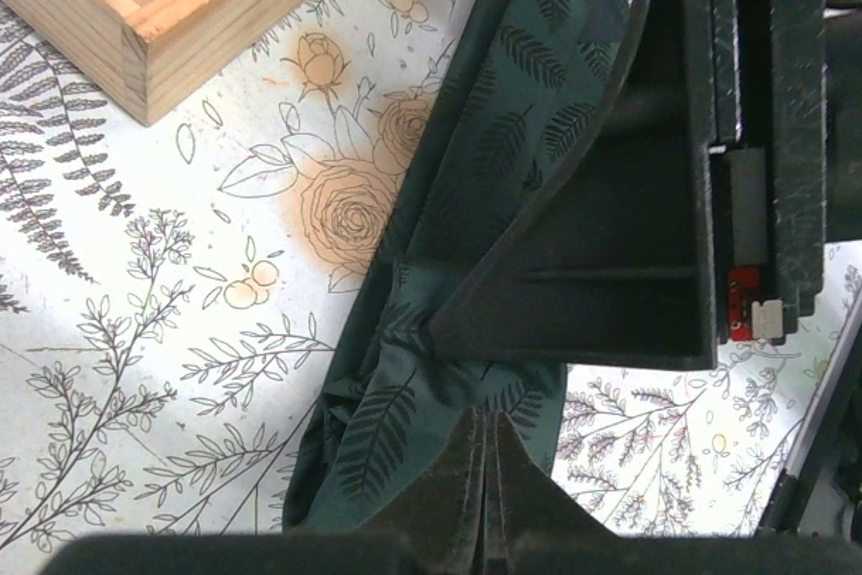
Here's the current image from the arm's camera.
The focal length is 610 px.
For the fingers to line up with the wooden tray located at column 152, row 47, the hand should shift 80 mm left.
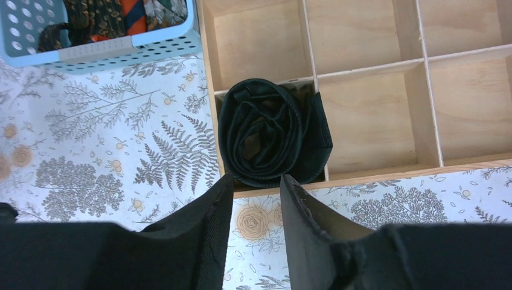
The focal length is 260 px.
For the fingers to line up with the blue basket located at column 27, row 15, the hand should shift 259 mm left.
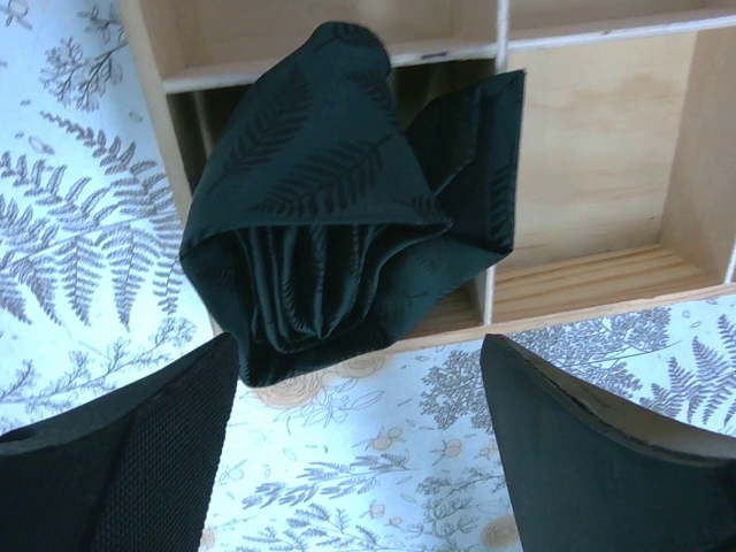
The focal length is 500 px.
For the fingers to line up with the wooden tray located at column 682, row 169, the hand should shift 151 mm right.
